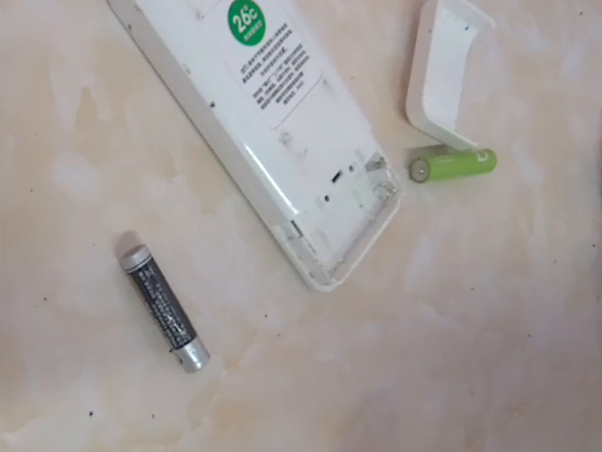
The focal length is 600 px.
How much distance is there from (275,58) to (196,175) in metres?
0.044

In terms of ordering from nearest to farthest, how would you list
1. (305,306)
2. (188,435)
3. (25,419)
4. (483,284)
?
(25,419), (188,435), (305,306), (483,284)

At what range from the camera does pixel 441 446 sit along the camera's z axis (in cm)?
27.6

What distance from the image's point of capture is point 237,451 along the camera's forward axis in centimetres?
20.7

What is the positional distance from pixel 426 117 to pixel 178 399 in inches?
5.80

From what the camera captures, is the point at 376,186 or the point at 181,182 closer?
the point at 181,182

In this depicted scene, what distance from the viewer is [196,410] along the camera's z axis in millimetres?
198

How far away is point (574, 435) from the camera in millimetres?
339

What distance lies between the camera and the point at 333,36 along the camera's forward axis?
0.843 ft

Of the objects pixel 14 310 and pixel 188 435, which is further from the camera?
pixel 188 435

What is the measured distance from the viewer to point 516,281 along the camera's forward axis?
0.319m

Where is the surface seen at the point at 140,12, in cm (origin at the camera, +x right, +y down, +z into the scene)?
(-5.1, -6.2, 18.6)

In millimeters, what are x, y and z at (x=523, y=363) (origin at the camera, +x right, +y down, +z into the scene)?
(96, 62, 317)

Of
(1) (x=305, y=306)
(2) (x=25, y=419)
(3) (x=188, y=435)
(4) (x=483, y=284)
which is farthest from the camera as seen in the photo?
(4) (x=483, y=284)

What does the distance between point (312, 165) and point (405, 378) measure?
3.94 inches

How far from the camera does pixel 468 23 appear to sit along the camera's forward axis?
302mm

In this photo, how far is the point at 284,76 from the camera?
0.214 m

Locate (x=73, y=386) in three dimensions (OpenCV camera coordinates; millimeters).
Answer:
(-69, 46, 169)

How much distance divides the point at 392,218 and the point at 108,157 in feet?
0.379

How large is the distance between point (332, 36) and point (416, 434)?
15.5 cm

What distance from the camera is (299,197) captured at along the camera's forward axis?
213mm

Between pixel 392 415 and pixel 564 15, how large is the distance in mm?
216

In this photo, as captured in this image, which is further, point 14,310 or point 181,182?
point 181,182
